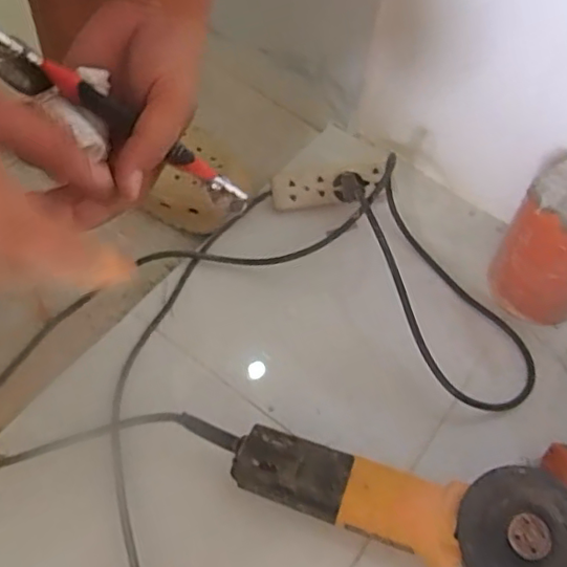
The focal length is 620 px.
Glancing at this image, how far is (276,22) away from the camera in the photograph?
0.79 m

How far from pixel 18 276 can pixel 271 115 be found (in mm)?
402

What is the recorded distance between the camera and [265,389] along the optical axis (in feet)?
2.04

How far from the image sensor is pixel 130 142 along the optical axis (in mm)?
337

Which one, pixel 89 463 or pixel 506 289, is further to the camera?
pixel 506 289

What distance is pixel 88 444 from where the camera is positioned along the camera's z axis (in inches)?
23.21

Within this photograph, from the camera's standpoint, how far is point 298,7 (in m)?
0.76

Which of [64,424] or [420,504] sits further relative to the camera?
[64,424]

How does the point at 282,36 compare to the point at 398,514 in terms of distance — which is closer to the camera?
the point at 398,514

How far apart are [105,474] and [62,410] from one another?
0.272 ft

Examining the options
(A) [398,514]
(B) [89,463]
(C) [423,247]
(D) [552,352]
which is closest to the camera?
(A) [398,514]

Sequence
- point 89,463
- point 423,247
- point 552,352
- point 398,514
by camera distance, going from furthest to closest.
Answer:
point 423,247 > point 552,352 > point 89,463 > point 398,514

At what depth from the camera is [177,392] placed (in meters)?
0.62

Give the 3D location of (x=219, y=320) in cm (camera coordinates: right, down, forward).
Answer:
(-6.7, 3.8, 66.2)

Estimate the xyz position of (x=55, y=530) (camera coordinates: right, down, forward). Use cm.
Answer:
(-19.4, 21.0, 54.9)

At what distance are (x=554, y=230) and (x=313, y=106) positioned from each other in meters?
0.40

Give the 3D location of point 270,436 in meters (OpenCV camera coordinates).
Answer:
(-0.010, 0.130, 0.538)

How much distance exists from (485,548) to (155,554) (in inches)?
10.22

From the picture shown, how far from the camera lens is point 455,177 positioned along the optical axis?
759mm

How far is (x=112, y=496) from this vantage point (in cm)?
55.8

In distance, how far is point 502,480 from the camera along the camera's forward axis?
1.596ft

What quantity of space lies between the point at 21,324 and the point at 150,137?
41.8 cm
